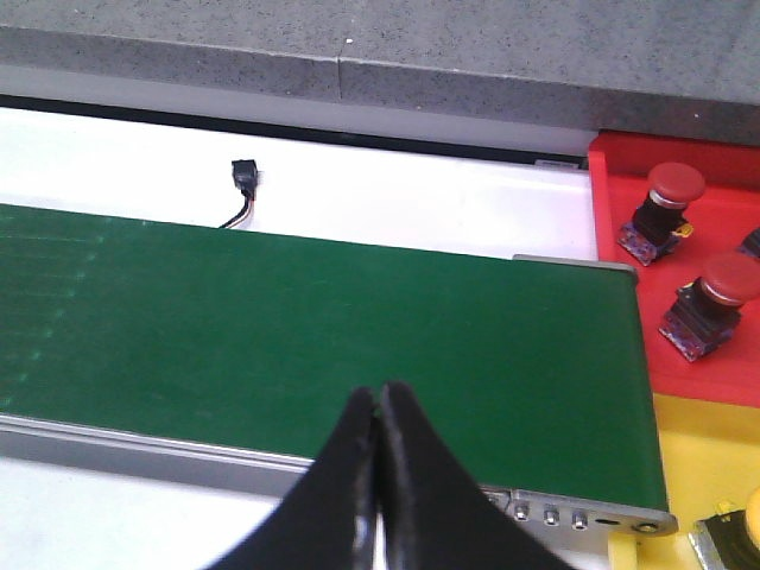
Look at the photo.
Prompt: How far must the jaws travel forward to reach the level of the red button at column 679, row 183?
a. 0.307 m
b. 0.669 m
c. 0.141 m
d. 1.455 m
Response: a.

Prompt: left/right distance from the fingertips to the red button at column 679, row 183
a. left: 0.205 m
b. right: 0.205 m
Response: b.

